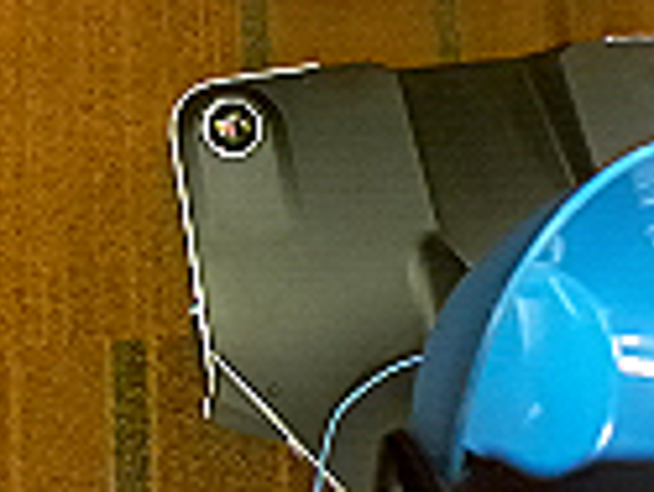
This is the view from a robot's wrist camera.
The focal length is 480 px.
Q1. depth from camera for point (60, 54)
[mm] Just the number.
A1. 699

Q2. closer to camera: point (353, 290) or point (588, 384)?
A2. point (588, 384)

Q3. distance camera point (232, 211)
[mm] Just the number.
A3. 428

Q4. Could you estimate how far point (442, 23) is from the camera in mm? Just the number.
A4. 820

